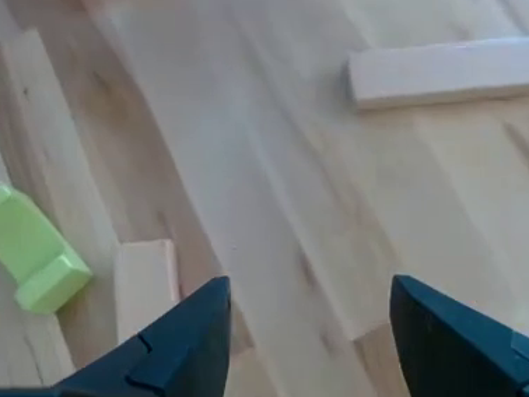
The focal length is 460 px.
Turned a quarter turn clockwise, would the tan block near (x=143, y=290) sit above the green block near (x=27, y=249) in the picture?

No.

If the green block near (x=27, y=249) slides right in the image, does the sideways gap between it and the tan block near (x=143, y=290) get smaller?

Yes.

